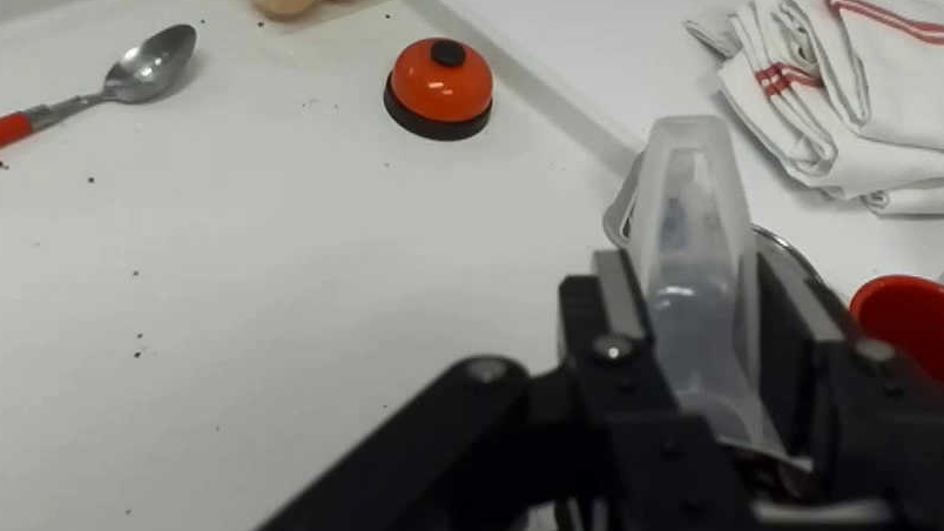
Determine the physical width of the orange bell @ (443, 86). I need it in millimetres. ~65 millimetres.
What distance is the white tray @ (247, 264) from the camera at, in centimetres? ~45.2 centimetres.
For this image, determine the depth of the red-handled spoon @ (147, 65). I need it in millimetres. ~502 millimetres.
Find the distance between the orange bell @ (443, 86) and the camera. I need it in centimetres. ~52.3 centimetres.
